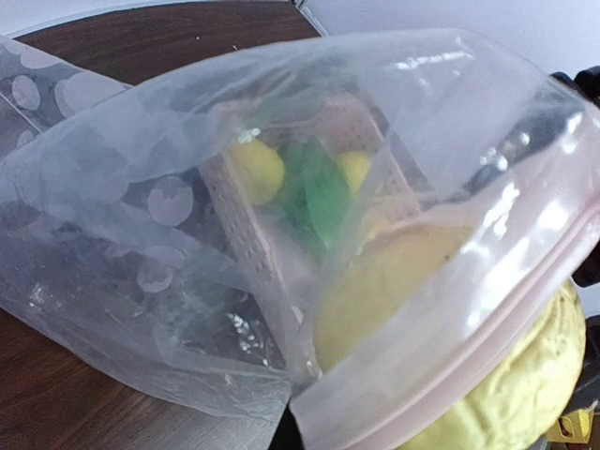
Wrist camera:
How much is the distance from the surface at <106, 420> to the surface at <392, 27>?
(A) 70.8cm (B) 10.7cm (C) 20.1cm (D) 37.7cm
A
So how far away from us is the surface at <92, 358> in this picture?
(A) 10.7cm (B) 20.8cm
B
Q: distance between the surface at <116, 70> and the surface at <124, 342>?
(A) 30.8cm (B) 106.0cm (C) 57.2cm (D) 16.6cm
A
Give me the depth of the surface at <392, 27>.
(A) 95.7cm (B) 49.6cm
B
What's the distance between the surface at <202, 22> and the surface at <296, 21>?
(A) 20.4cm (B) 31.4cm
A
